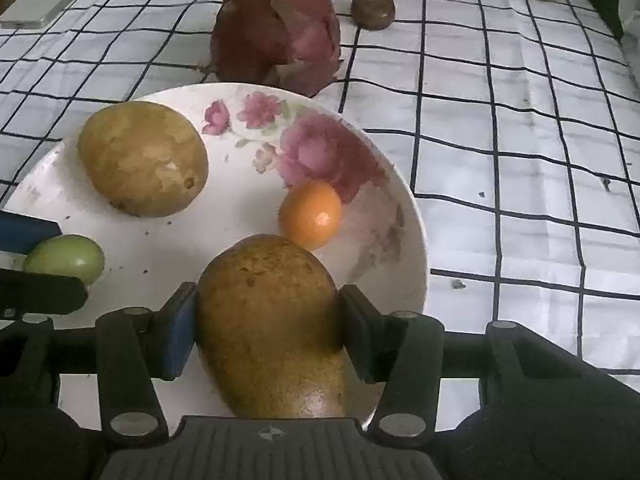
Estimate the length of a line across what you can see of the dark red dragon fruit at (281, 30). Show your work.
Actual size ≈ 6.8 cm
Endpoints: (216, 18), (340, 41)
Size in the image = sqrt((340 - 216)^2 + (41 - 18)^2) = 126 px
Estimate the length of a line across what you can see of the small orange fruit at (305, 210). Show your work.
Actual size ≈ 2.7 cm
Endpoints: (283, 199), (339, 227)
Size in the image = sqrt((339 - 283)^2 + (227 - 199)^2) = 63 px
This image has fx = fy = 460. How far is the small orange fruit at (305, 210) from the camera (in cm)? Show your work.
Distance = focal length * actual size / size in the image = 460 * 2.7 / 63 = 19.7 cm
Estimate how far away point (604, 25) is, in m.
0.30
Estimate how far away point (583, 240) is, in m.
0.19
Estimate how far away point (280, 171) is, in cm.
23.0
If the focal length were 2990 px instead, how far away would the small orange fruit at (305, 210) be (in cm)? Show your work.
Distance = focal length * actual size / size in the image = 2990 * 2.7 / 63 = 128.1 cm
